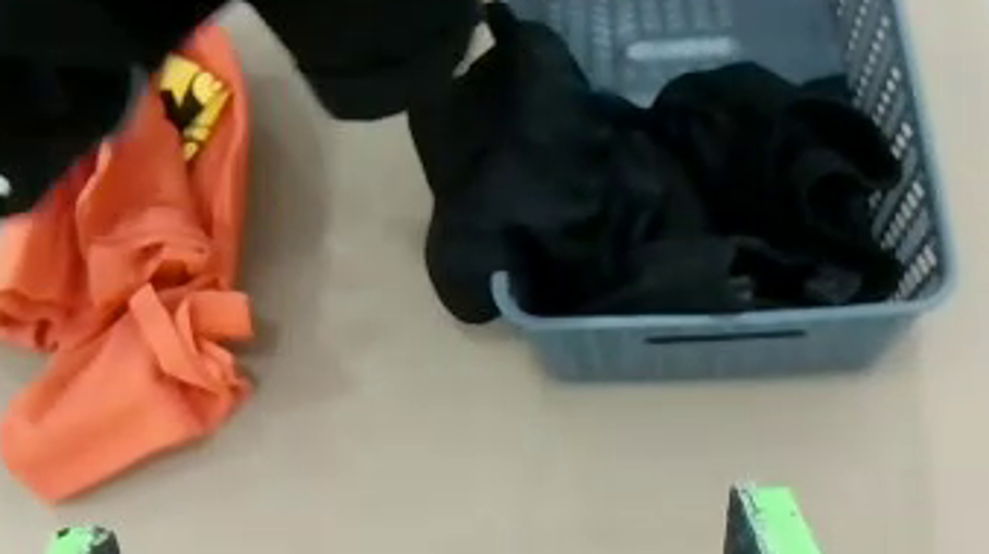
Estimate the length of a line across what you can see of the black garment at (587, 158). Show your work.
Real span ≈ 25.0 cm
Endpoints: (422, 166), (886, 146)
Apparent span = √((886 − 422)² + (166 − 146)²) = 464 px
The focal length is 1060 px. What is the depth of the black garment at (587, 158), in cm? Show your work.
Depth = focal length × real span ÷ apparent span = 1060 × 25.0 ÷ 464 = 57.1 cm
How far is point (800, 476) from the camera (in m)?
0.568
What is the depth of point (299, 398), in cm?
63.2
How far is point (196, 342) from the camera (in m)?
0.595
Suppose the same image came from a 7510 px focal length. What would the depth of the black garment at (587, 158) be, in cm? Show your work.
Depth = focal length × real span ÷ apparent span = 7510 × 25.0 ÷ 464 = 404.6 cm
